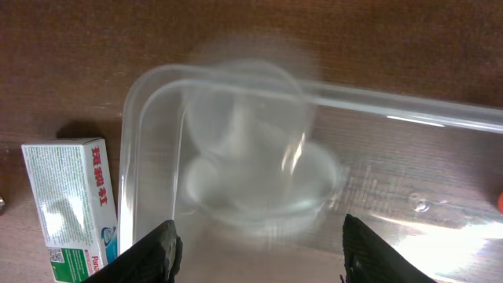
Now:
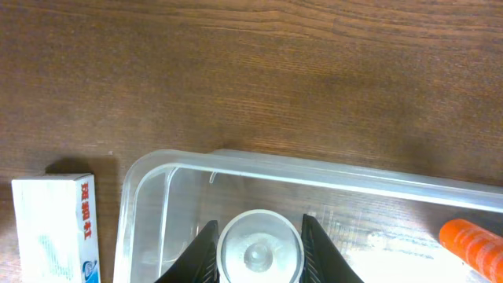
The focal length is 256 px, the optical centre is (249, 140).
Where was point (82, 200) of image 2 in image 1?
[94, 165]
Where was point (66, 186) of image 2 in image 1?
[76, 151]
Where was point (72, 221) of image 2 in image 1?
[86, 187]
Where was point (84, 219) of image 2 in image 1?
[98, 185]
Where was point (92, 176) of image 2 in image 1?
[103, 140]
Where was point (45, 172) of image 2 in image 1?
[56, 137]
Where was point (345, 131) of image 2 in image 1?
[388, 82]
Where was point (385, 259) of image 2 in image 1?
[428, 229]
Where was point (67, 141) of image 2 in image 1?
[74, 103]
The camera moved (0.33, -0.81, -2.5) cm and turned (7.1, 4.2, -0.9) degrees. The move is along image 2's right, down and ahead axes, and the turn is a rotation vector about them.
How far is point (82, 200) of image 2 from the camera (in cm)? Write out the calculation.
In image 1: (94, 165)
Lens distortion: small
With the camera's turn undone = (94, 165) rotated by (-7.1, -4.2, 0.9) degrees = (63, 197)
Disparity in x = 63 - 82 = -19 px
Pixels from centre = 63 - 249 = -186 px
Depth = (focal length * move right - pixels from centre * move ahead) / disparity = (256 * 0.33 - (-186) * (-2.5)) / (-19) = (84.48 - 465) / (-19) = -380.52 / (-19) = 20.0 cm
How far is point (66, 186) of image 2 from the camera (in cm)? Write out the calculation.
In image 1: (76, 151)
Lens distortion: small
With the camera's turn undone = (76, 151) rotated by (-7.1, -4.2, 0.9) degrees = (44, 182)
Disparity in x = 44 - 66 = -22 px
Pixels from centre = 44 - 249 = -205 px
Depth = (focal length * move right - pixels from centre * move ahead) / disparity = (256 * 0.33 - (-205) * (-2.5)) / (-22) = (84.48 - 512.5) / (-22) = -428.02 / (-22) = 19.5 cm
